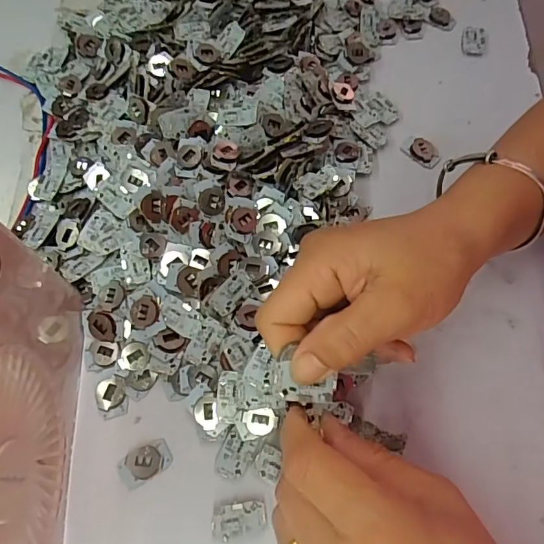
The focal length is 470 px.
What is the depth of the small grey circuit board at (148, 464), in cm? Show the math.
Opposite edges: (119, 475), (168, 446)
Real size ~ 3.3 cm
Size in the image = sqrt((168 - 119)**2 + (475 - 446)**2) = 57 px
Distance = focal length * real size / size in the image = 470 * 3.3 / 57 = 27.2 cm
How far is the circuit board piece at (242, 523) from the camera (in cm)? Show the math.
Opposite edges: (211, 520), (267, 520)
Real size ~ 3.1 cm
Size in the image = 267 - 211 = 56 px
Distance = focal length * real size / size in the image = 470 * 3.1 / 56 = 26.0 cm
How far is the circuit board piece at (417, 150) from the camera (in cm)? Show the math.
Opposite edges: (404, 140), (438, 162)
Real size ~ 3.1 cm
Size in the image = sqrt((438 - 404)**2 + (162 - 140)**2) = 40 px
Distance = focal length * real size / size in the image = 470 * 3.1 / 40 = 36.4 cm
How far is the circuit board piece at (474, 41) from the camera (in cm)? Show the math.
Opposite edges: (473, 27), (473, 56)
Real size ~ 2.5 cm
Size in the image = 56 - 27 = 29 px
Distance = focal length * real size / size in the image = 470 * 2.5 / 29 = 40.5 cm
